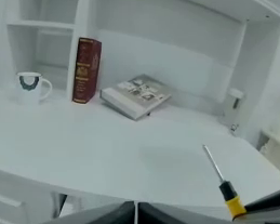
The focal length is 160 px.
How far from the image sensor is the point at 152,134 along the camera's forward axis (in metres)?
0.466

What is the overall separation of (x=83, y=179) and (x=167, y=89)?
1.770 ft

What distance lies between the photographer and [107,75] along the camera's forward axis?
764 mm

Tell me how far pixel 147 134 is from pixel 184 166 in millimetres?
149

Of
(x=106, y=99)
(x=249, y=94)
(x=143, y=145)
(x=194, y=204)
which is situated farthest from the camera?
(x=249, y=94)

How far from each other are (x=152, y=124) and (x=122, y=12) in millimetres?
523

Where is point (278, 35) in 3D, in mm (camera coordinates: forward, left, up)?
(493, -531, 301)

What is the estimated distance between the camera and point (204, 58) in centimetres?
75.6

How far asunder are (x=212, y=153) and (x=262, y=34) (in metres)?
0.578

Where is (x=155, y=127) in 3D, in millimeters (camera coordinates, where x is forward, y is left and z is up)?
(522, -49, -49)

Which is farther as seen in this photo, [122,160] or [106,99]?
[106,99]

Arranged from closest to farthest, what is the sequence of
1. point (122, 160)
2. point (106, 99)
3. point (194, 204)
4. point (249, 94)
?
point (194, 204)
point (122, 160)
point (106, 99)
point (249, 94)

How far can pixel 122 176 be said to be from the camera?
276 mm

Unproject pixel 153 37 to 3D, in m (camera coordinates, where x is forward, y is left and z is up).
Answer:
(0.716, -0.065, 0.343)

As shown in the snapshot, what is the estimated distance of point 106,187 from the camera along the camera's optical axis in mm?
243

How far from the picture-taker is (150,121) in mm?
556

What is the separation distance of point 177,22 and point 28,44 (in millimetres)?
673

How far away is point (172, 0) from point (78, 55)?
49.7 cm

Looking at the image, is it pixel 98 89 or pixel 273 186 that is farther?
pixel 98 89

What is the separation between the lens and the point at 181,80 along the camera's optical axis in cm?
78.8

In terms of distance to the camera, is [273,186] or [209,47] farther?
[209,47]

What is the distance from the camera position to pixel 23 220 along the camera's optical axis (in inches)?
9.95

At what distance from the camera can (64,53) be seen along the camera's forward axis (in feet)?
2.324
